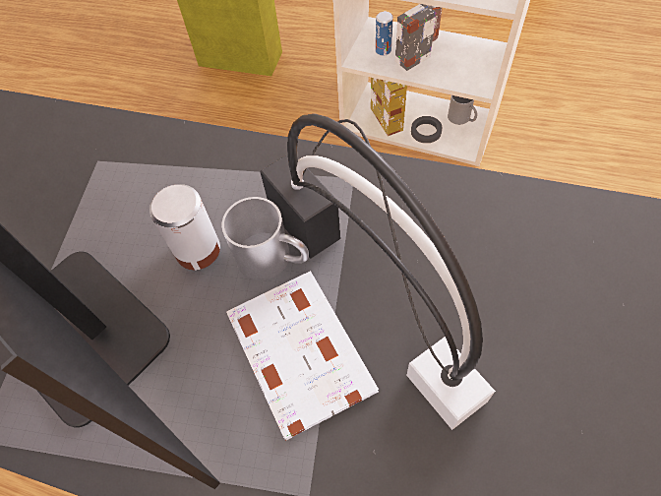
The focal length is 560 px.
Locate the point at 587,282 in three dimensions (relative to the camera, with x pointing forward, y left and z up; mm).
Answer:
(743, -332, -45)

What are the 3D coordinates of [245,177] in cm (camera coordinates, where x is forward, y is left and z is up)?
(85.9, 13.3, 10.9)

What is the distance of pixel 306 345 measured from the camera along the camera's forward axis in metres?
0.70

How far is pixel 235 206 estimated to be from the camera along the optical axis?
72.6 centimetres

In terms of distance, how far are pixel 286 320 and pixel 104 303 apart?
0.26m

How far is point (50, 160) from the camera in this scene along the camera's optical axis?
90.2 centimetres

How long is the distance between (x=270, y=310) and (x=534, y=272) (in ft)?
1.16

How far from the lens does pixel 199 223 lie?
0.70 metres

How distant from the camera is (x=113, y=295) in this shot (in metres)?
0.76

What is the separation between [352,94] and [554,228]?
1391 mm

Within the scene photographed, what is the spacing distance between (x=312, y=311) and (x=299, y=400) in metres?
0.12

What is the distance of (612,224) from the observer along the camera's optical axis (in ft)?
2.57

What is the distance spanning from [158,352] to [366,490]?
0.31m

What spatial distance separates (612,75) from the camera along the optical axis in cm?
216.7

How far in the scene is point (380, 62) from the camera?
1.83m

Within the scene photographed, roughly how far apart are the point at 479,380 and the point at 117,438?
0.44m

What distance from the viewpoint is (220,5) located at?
2026 mm

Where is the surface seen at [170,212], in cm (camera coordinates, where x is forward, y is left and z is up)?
(68.4, 20.0, 4.5)
